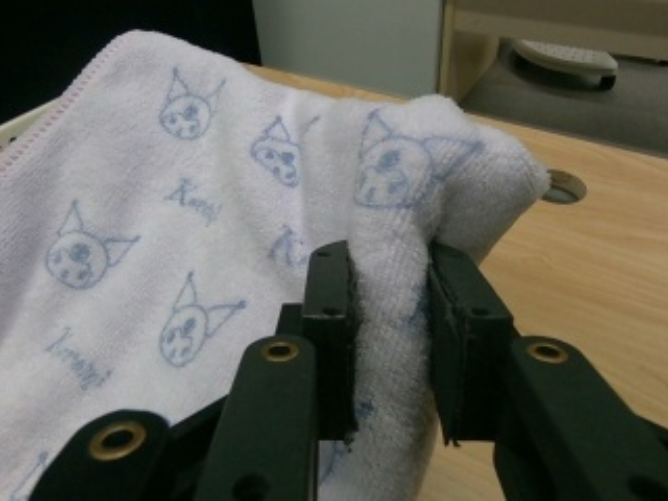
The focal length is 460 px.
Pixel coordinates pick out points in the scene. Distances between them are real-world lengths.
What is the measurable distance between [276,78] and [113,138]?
1.549 feet

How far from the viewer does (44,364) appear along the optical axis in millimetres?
115

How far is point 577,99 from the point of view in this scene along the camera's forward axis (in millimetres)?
1618

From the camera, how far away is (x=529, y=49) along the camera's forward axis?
169.8 centimetres

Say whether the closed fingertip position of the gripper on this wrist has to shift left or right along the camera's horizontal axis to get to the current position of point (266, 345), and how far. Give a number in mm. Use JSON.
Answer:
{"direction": "left", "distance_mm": 22}

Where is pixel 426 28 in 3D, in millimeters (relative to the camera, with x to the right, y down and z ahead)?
(284, -677, 1367)

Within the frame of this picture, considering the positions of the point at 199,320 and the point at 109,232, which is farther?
the point at 109,232

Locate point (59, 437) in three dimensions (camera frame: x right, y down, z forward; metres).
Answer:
(-0.060, 0.041, 0.101)

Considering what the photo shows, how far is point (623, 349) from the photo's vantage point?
273 mm

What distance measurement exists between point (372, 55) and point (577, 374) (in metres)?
1.579

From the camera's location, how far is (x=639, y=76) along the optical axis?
5.583ft

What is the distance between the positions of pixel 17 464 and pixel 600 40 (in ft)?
4.855

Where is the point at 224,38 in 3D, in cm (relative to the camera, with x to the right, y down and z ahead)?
(-34.7, -67.3, 144.4)

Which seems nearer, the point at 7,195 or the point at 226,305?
the point at 226,305

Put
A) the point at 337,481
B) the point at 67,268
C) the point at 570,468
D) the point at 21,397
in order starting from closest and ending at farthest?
1. the point at 570,468
2. the point at 337,481
3. the point at 21,397
4. the point at 67,268

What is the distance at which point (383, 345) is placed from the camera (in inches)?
3.37

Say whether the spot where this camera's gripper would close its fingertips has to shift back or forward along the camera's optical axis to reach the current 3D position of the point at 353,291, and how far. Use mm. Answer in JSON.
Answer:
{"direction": "back", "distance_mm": 22}

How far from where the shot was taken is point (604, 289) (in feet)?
1.009

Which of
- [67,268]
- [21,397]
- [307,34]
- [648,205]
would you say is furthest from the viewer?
[307,34]

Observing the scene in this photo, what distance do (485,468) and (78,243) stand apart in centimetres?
21.0

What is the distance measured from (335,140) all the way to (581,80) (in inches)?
76.86

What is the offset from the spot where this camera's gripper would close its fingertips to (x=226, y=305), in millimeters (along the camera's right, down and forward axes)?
(-38, 7, 2)

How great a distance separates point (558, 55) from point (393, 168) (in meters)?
1.889

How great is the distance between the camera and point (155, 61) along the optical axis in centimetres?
16.6

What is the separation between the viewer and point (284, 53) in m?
1.605

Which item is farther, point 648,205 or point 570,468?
point 648,205

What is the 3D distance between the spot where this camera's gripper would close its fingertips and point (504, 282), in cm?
23.4
